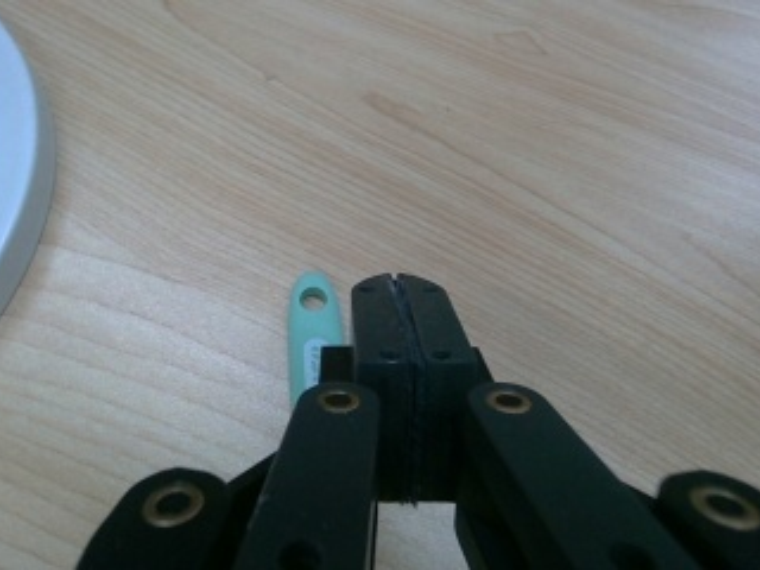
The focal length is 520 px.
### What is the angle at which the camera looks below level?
64 deg

